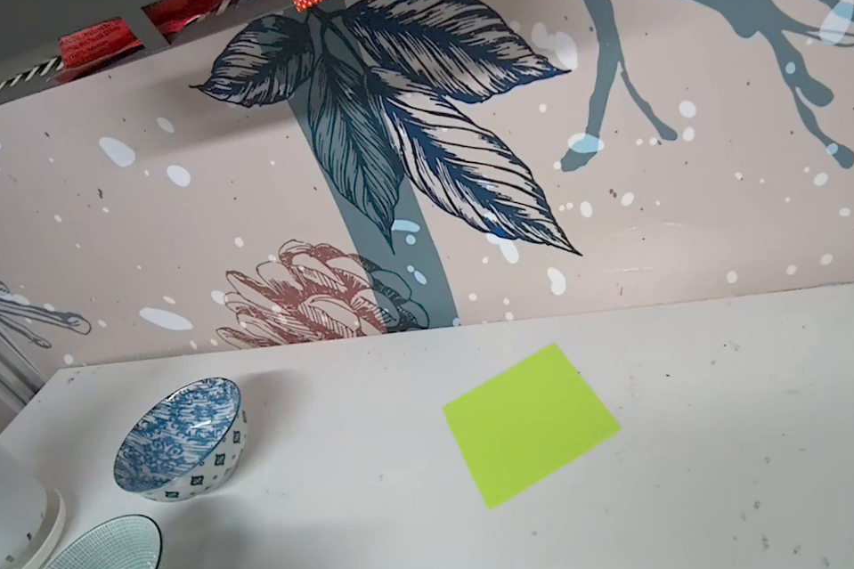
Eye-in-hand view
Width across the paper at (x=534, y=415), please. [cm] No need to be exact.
Approx. 12 centimetres.
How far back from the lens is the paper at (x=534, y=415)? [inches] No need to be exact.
Approx. 20 inches.
